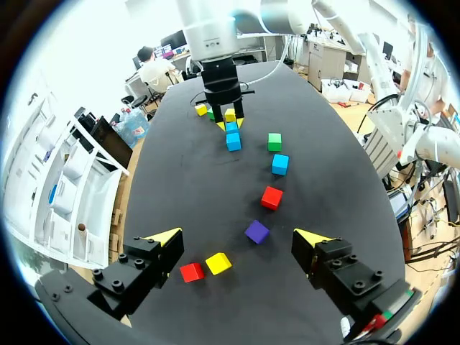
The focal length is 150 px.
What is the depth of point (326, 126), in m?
0.363
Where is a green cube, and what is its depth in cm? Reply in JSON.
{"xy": [274, 136], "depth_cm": 33.3}
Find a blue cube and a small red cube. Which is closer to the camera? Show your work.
Blue cube: pixel (280, 162), depth ≈ 29.7 cm
Small red cube: pixel (272, 195), depth ≈ 26.4 cm
Depths: 26.4 < 29.7
Closer to the camera: small red cube
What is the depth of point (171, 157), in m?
0.405
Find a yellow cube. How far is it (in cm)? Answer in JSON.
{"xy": [218, 262], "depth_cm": 21.9}
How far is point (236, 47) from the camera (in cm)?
20.3
